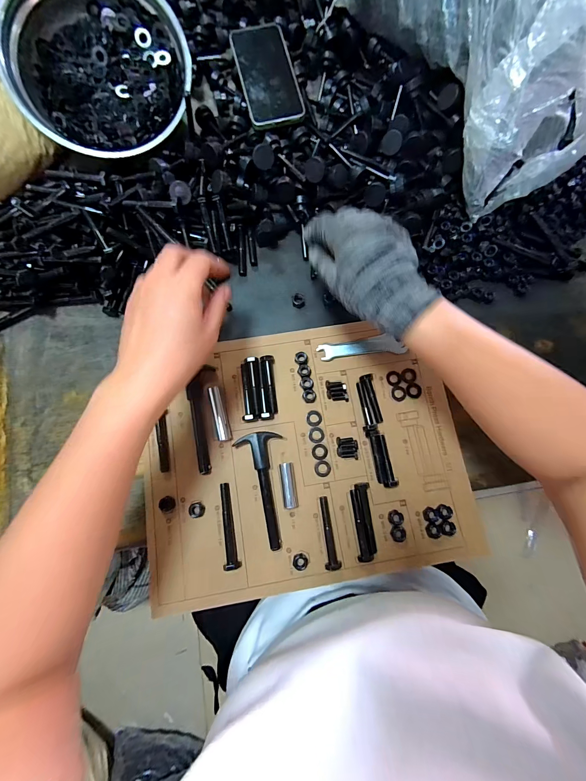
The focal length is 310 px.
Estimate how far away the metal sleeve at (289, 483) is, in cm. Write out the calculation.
Edge pixels: (285, 462), (291, 510)
Physical span across the line of sight ≈ 5.6 cm
Span in pixels = √((291 - 285)² + (510 - 462)²) = 48 px
Distance from the camera = focal length · physical span / span in pixels = 310 · 5.6 / 48 = 36.2 cm
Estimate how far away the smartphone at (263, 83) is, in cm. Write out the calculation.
Edge pixels: (253, 26), (280, 126)
Physical span across the line of sight ≈ 14.7 cm
Span in pixels = √((280 - 253)² + (126 - 26)²) = 104 px
Distance from the camera = focal length · physical span / span in pixels = 310 · 14.7 / 104 = 43.8 cm
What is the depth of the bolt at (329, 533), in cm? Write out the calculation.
Edge pixels: (326, 497), (333, 571)
Physical span across the line of sight ≈ 8.4 cm
Span in pixels = √((333 - 326)² + (571 - 497)²) = 74 px
Distance from the camera = focal length · physical span / span in pixels = 310 · 8.4 / 74 = 35.2 cm
